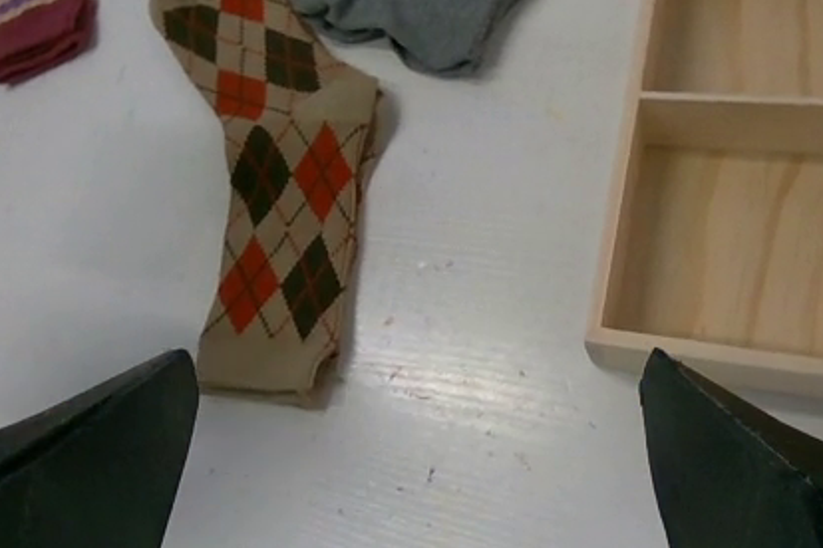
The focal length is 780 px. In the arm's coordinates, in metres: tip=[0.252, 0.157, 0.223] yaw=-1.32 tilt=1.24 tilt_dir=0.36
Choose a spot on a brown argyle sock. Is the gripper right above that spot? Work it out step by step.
Brown argyle sock: pixel (293, 104)
Going straight down, the gripper lands at: (583, 481)
Gap right in the image ≈ -0.149 m
Gap up in the image ≈ 0.209 m
Image right, in the arm's axes = (cos(yaw), sin(yaw)) = (cos(-1.32), sin(-1.32)) = (0.248, -0.969)
Image up, in the arm's axes = (-sin(yaw), cos(yaw)) = (0.969, 0.248)
Move = gap right · image right + gap up · image up = -0.149 · (0.248, -0.969) + 0.209 · (0.969, 0.248) = (0.166, 0.196) m
Target = tip + move = (0.252, 0.157) + (0.166, 0.196) = (0.418, 0.353) m
Distance to move = √(0.166² + 0.196²) = 0.257 m
Lined up (within 0.02 m)? 0.257 ≥ 0.02, so no
